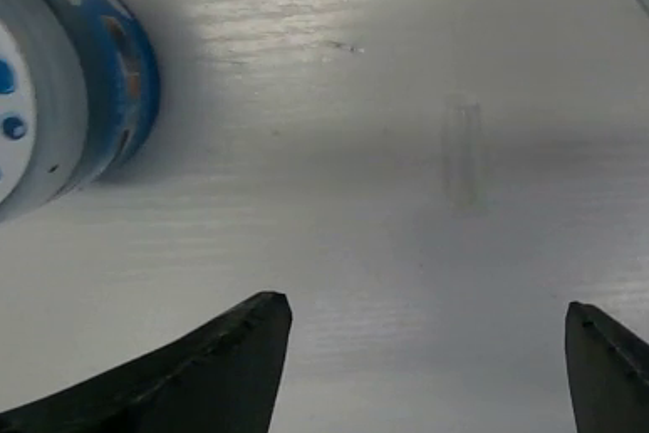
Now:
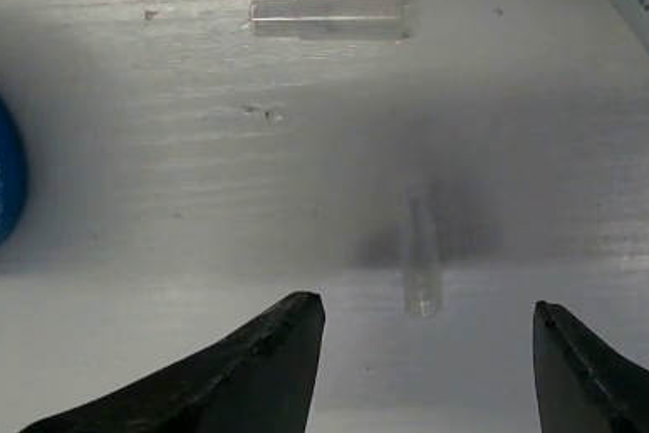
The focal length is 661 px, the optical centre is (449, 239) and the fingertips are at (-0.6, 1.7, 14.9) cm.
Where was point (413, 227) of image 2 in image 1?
[463, 133]
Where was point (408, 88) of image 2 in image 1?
[461, 27]
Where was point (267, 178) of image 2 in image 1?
[348, 102]
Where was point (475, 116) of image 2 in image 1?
[511, 50]
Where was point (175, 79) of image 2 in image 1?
[283, 20]
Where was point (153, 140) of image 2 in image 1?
[262, 68]
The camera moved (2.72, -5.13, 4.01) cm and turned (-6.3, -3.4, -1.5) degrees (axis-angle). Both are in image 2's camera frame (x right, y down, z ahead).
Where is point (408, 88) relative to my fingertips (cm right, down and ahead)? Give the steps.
Same point in image 1: (461, 27)
Lens distortion: small
With the camera's turn undone = (461, 27) rotated by (6.3, 3.4, 1.5) degrees = (509, -56)
Shift in y = -56 - 88 = -144 px
Pixels from centre = -56 - 239 = -295 px
Depth = (focal length · move down - pixels from centre · move ahead) / shift = (661 · (-5.13) - (-295) · 4.01) / (-144) = (-3390.93 - (-1182.95)) / (-144) = -2207.98 / (-144) = 15.3 cm
Right of the camera = (x - centre x) · depth / focal length = (408 - 449) · 15.3 / 661 = -0.9 cm
Down from the camera = (y - centre y) · depth / focal length = (88 - 239) · 15.3 / 661 = -3.5 cm
Offset = (right, down, depth) - fingertips = (-0.9, -3.5, 15.3) - (-0.6, 1.7, 14.9) = (-0.3, -5.2, 0.4) cm
Is that point where the fingertips would close? no
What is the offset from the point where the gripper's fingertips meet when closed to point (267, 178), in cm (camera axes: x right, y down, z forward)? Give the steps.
Same point in image 1: (348, 102)
Lens distortion: small
With the camera's turn undone = (348, 102) rotated by (6.3, 3.4, 1.5) degrees = (390, 23)
Shift in y = 23 - 178 = -155 px
Pixels from centre = 23 - 239 = -216 px
Depth = (focal length · move down - pixels from centre · move ahead) / shift = (661 · (-5.13) - (-216) · 4.01) / (-155) = (-3390.93 - (-866.16)) / (-155) = -2524.77 / (-155) = 16.3 cm
Right of the camera = (x - centre x) · depth / focal length = (267 - 449) · 16.3 / 661 = -4.5 cm
Down from the camera = (y - centre y) · depth / focal length = (178 - 239) · 16.3 / 661 = -1.5 cm
Offset = (right, down, depth) - fingertips = (-4.5, -1.5, 16.3) - (-0.6, 1.7, 14.9) = (-3.9, -3.2, 1.4) cm
Is that point where the fingertips would close? no
